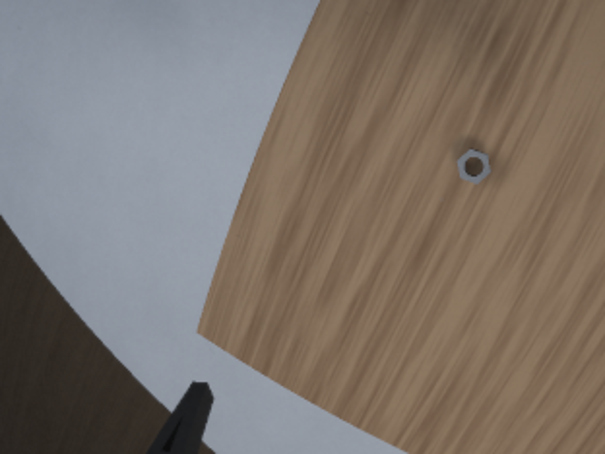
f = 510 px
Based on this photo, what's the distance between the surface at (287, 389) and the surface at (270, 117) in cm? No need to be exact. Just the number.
14
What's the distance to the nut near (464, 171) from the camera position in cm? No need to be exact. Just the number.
20
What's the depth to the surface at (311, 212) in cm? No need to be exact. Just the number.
24
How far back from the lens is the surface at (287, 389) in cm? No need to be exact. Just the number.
26
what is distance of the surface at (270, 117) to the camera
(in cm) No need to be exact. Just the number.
24
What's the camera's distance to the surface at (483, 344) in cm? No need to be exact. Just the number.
22
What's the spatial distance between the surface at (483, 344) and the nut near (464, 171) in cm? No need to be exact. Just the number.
8
